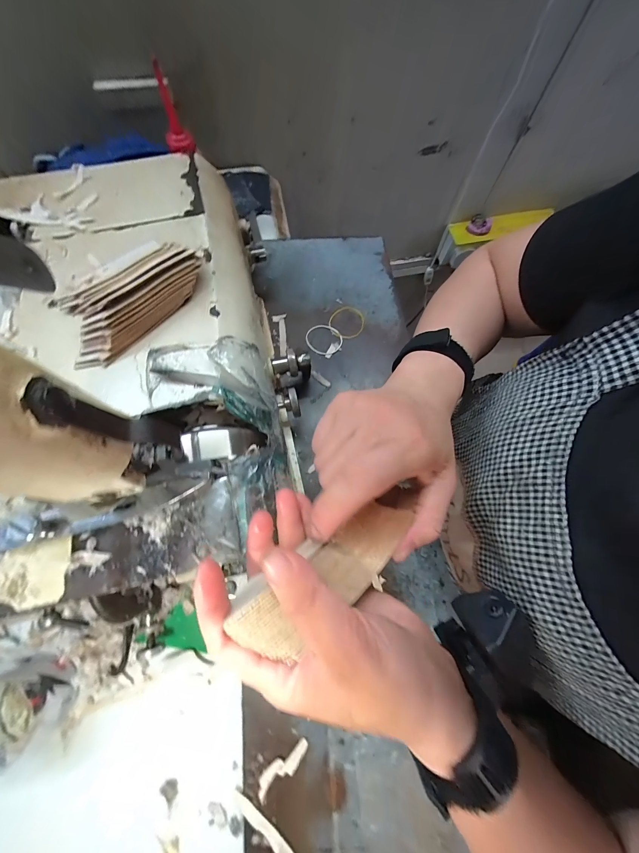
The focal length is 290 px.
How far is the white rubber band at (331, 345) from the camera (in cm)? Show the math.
Opposite edges: (305, 338), (344, 338)
Physical size ≈ 5.8 cm
Apparent size = 344 - 305 = 39 px
Distance = focal length · physical size / apparent size = 290 · 5.8 / 39 = 43.1 cm
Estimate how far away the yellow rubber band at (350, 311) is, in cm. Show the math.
Opposite edges: (335, 310), (360, 333)
Physical size ≈ 5.2 cm
Apparent size = √((360 - 335)² + (333 - 310)²) = 34 px
Distance = focal length · physical size / apparent size = 290 · 5.2 / 34 = 44.4 cm
